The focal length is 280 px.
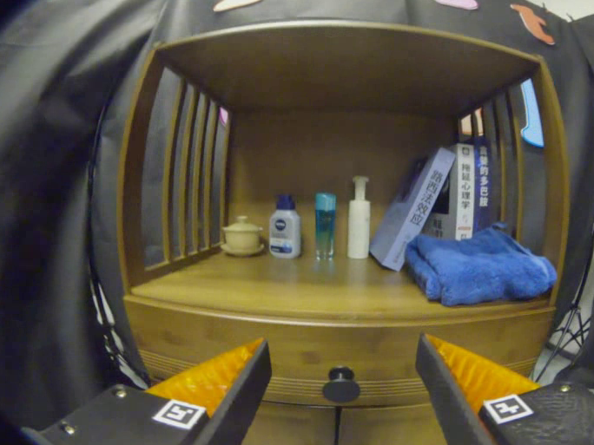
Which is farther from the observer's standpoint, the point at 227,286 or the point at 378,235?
the point at 378,235

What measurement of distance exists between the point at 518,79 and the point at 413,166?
0.306 meters

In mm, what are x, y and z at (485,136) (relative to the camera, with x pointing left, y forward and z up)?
(-335, 414, 189)

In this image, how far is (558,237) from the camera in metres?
0.233

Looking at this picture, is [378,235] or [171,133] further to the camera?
[378,235]

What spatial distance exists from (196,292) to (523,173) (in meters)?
0.500

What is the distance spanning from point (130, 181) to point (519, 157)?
0.549m

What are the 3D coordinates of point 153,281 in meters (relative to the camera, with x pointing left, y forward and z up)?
(0.210, 0.364, -0.092)

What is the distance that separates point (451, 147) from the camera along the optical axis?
1.413 ft

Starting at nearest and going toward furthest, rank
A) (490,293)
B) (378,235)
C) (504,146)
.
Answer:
(490,293)
(504,146)
(378,235)

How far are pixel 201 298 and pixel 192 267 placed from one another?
0.503 ft

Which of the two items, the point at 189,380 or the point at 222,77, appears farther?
the point at 222,77

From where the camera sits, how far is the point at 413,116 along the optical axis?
58.1cm

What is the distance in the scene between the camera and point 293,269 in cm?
46.9

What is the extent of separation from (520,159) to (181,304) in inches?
20.42

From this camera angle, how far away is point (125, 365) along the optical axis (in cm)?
67.1

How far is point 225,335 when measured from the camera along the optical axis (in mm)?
276

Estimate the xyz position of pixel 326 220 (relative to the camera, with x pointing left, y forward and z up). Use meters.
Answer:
(-0.057, 0.548, 0.004)

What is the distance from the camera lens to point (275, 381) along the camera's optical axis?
273mm

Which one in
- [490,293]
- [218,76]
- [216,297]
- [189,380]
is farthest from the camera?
[218,76]

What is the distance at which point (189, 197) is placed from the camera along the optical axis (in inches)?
20.43

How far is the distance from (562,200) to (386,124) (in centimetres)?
44.5

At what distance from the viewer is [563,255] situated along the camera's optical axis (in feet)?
0.742
